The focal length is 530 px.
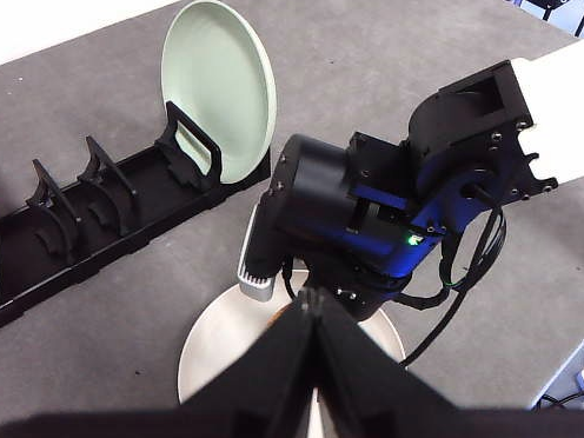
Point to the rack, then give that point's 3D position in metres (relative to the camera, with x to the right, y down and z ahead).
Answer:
[106,210], at (-0.203, -0.010, 0.597)

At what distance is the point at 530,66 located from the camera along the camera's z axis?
0.869ft

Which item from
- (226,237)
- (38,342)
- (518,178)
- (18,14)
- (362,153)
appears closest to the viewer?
(518,178)

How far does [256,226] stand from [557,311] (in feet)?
1.20

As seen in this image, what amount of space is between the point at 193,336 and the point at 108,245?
144 millimetres

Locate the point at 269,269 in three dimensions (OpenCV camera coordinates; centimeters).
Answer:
(-1.6, 3.5, 37.1)

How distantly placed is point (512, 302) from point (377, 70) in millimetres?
415

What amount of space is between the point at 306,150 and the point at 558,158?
0.440 feet

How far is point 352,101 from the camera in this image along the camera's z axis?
2.487 ft

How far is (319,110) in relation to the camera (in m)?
0.74

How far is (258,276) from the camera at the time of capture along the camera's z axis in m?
0.38

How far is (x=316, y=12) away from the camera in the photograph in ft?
2.97

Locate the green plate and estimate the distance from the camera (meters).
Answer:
(218, 86), 0.618 meters

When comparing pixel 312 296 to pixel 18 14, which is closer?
pixel 312 296

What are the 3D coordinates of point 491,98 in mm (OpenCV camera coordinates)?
(105, -64, 276)

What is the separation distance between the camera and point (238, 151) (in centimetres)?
61.1

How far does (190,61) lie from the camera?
63.3 cm

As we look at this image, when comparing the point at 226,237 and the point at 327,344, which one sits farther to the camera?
the point at 226,237

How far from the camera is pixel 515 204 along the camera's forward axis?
64.2 cm
